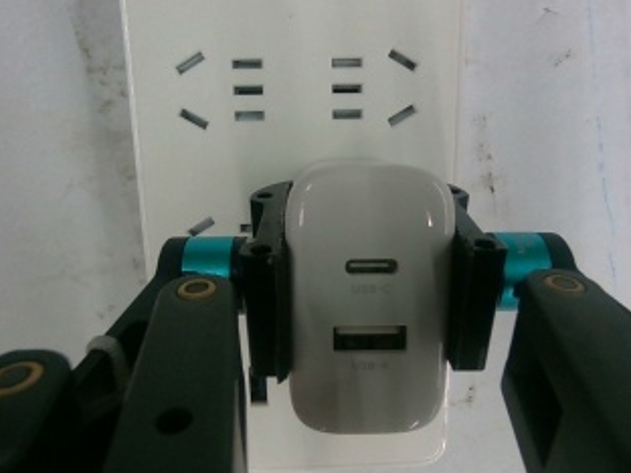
Distance (the power strip at (294, 91), the white USB charger at (369, 294)) ... 2.2 in
the white USB charger longest visible dimension ... 2.3 in
the power strip observed depth ... 4.4 in
